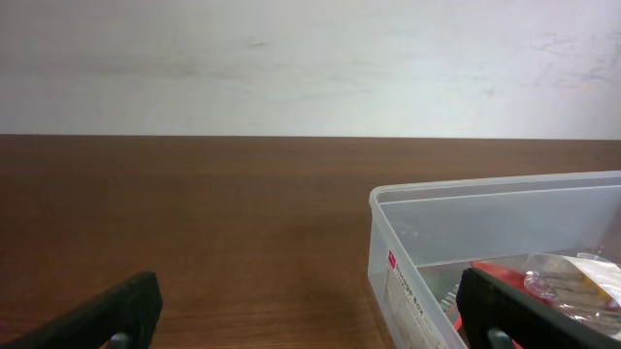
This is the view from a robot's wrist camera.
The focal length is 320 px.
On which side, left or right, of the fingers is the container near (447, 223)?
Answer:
right
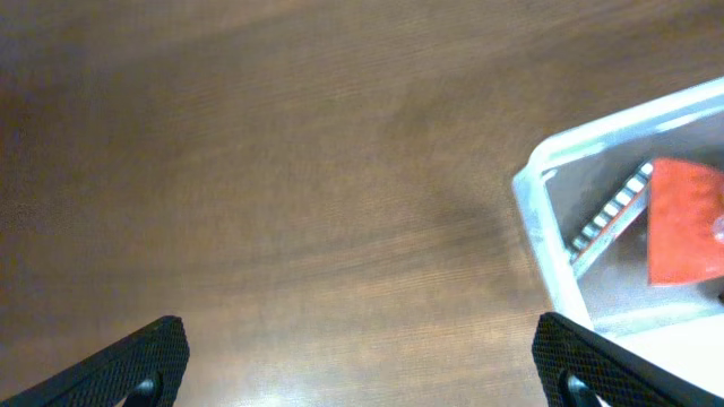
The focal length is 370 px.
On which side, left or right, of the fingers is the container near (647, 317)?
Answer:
right
